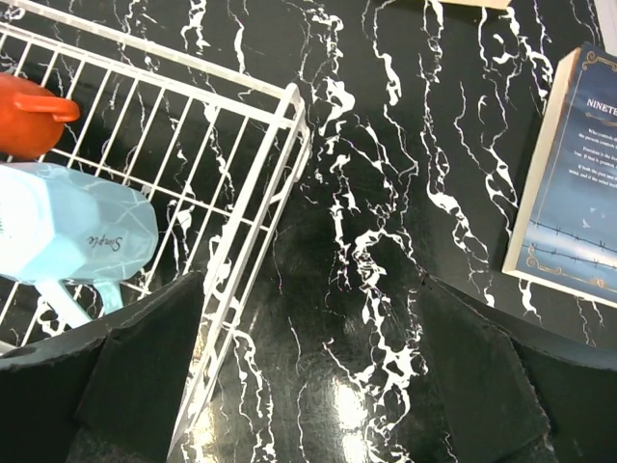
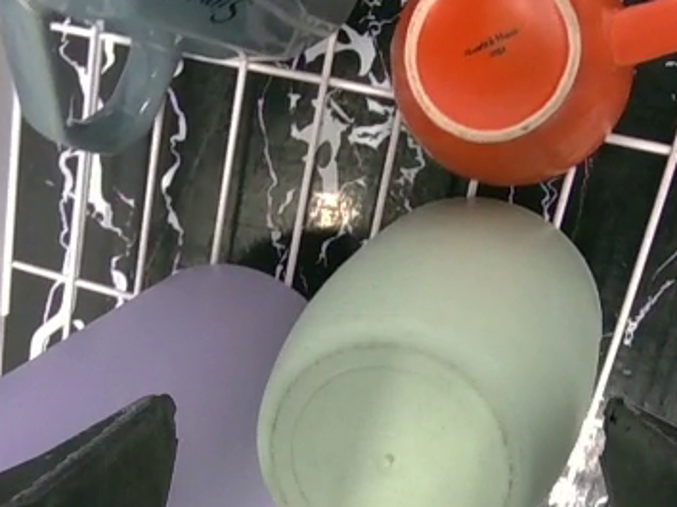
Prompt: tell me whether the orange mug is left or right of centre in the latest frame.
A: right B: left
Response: A

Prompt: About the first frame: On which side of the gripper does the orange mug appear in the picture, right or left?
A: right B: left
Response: B

